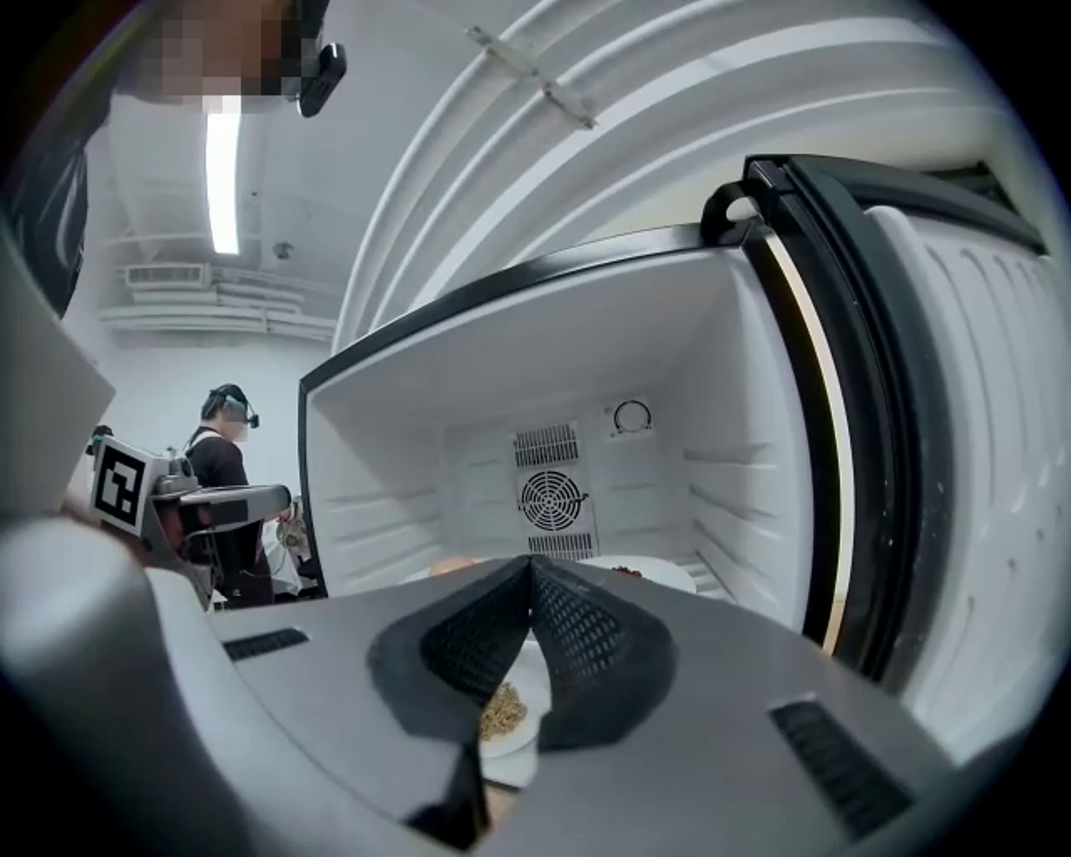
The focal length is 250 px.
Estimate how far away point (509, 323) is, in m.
0.16
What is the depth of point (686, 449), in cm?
25.1
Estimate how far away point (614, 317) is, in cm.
15.6
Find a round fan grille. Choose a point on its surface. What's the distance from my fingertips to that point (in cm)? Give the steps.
Where the fingertips would meet: pixel (518, 552), depth ≈ 10.7 cm
Round fan grille: pixel (553, 497), depth ≈ 32.6 cm
Forward = object depth - fingertip depth = 32.6 - 10.7 = 21.9 cm
Right of the fingertips ≈ 3.2 cm
Down from the fingertips ≈ 3.1 cm
Total distance = √(forward² + right² + down²) = √(21.9² + 3.2² + 3.1²) = 22.3 cm
